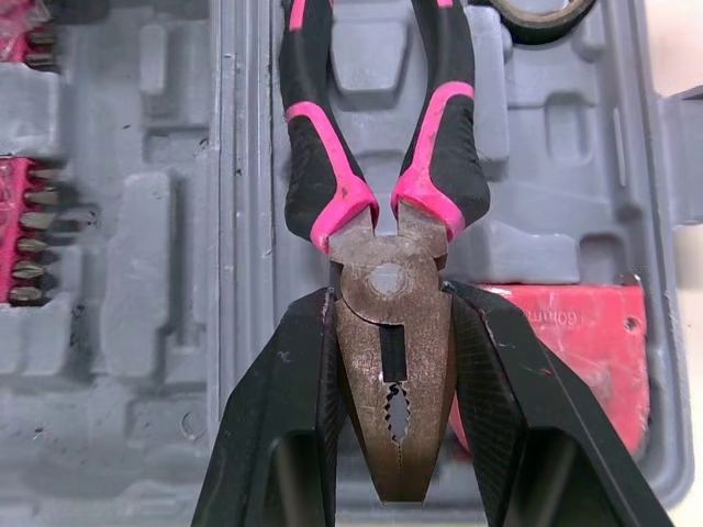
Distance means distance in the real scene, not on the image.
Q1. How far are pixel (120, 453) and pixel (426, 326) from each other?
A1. 11.4cm

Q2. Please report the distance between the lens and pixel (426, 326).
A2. 8.6cm

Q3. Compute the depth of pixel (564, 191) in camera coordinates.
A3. 14.4cm

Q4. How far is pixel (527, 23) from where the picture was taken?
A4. 14.4cm

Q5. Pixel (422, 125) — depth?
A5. 10.7cm

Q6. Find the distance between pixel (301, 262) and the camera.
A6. 13.6cm

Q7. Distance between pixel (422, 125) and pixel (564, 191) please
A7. 6.5cm

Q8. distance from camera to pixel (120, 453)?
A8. 13.6cm

